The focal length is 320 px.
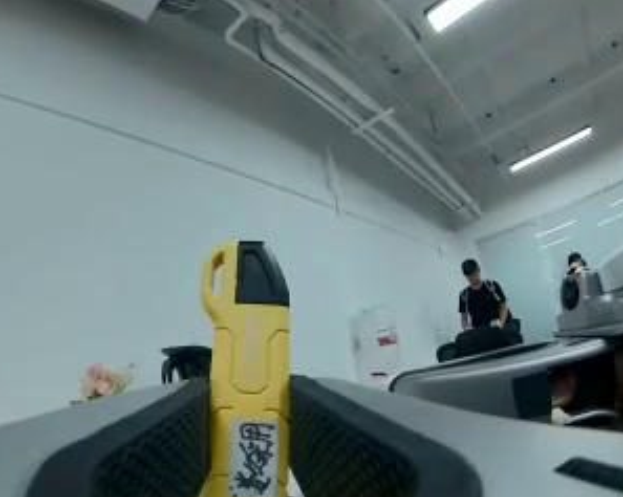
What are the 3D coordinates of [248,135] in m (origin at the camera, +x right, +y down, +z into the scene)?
(-0.407, -0.764, 2.011)

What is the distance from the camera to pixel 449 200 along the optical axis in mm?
4237

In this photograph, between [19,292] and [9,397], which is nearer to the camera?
[9,397]

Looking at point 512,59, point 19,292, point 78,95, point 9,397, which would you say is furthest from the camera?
point 512,59

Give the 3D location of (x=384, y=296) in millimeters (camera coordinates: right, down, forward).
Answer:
(625, 409, 2715)

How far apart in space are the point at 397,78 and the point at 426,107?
0.773 metres

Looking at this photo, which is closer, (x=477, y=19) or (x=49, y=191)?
(x=49, y=191)

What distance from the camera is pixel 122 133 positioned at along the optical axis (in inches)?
49.68

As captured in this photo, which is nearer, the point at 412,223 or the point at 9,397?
the point at 9,397

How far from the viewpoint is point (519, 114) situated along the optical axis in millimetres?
4073

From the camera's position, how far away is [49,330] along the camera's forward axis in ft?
2.707

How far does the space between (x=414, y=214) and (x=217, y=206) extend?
302.4cm

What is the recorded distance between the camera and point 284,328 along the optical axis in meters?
0.117

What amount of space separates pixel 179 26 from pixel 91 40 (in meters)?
0.720

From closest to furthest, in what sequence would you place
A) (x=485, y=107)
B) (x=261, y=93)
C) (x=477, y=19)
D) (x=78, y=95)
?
(x=78, y=95) < (x=261, y=93) < (x=477, y=19) < (x=485, y=107)

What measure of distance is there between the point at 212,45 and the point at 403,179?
304.7 cm

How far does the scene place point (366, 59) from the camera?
3.047 metres

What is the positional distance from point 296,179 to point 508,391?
221.8 centimetres

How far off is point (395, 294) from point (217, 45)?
2.550 m

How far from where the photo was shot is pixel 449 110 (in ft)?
13.320

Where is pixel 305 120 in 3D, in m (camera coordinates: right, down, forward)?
(-0.031, -1.133, 2.690)

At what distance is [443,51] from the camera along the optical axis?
303.3 cm

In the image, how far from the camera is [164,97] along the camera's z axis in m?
1.534
